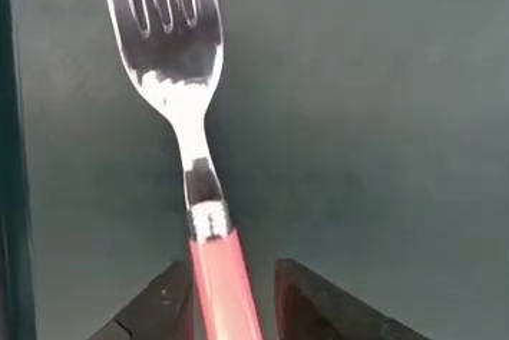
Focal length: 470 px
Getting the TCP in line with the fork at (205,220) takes 0.005 metres to the left and 0.007 metres up.
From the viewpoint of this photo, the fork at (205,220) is 0.129 metres away.
